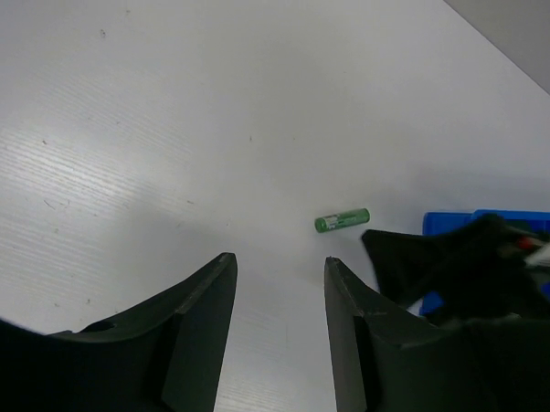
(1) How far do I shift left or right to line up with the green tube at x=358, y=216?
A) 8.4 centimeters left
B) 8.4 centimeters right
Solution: B)
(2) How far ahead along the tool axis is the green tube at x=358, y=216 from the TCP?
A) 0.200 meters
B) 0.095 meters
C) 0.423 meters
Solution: A)
